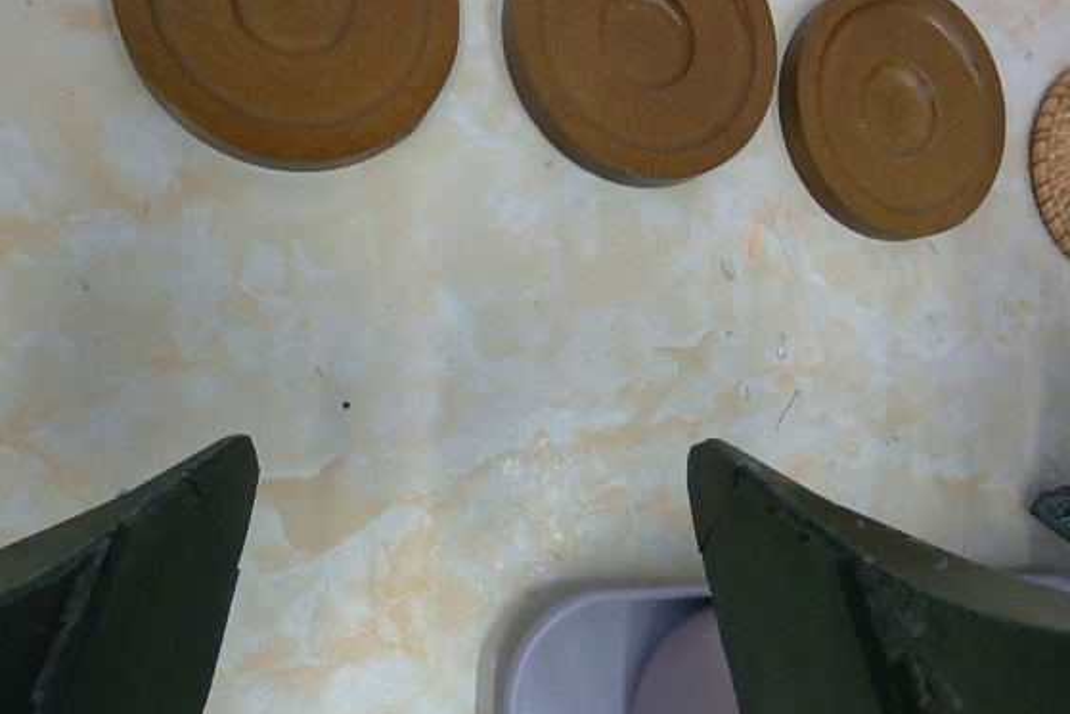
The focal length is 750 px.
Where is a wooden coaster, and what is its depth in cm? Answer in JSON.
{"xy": [289, 27], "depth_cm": 24.1}
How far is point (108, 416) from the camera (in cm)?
22.7
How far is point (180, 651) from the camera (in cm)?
11.3
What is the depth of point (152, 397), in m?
0.231
